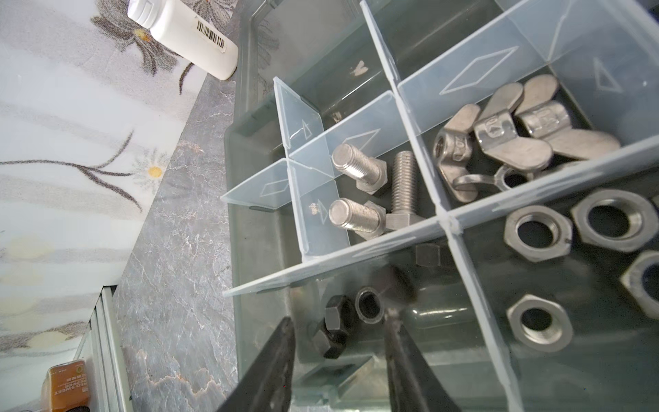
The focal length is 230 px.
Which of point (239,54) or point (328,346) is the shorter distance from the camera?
point (328,346)
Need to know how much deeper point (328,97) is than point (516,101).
73 mm
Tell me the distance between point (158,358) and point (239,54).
390 mm
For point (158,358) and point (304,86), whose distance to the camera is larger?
point (158,358)
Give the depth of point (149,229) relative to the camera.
385 mm
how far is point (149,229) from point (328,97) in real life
382 mm
